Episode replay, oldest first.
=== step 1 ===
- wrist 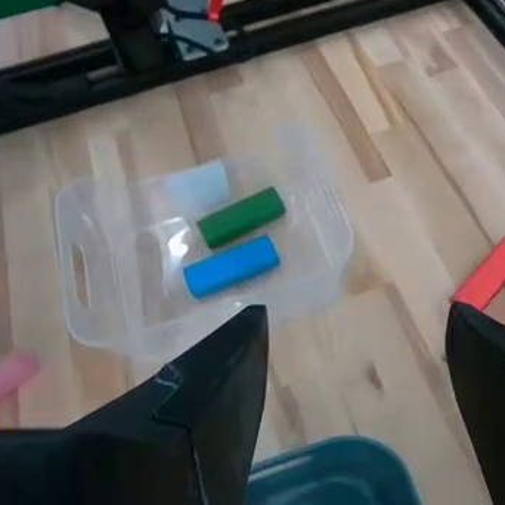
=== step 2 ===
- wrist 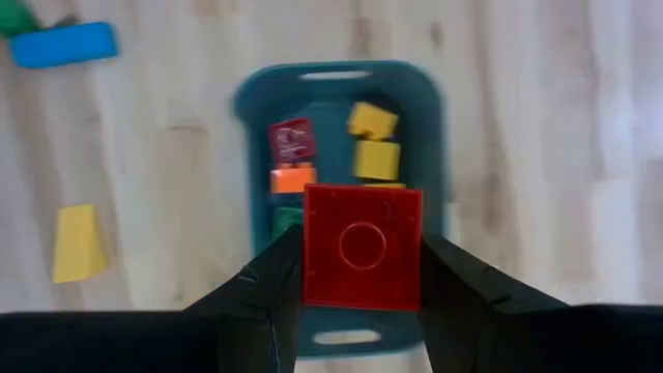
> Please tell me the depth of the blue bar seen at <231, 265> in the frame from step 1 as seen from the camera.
~0.391 m
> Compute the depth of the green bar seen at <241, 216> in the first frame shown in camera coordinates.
~0.411 m
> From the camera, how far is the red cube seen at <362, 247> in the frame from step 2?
~0.086 m
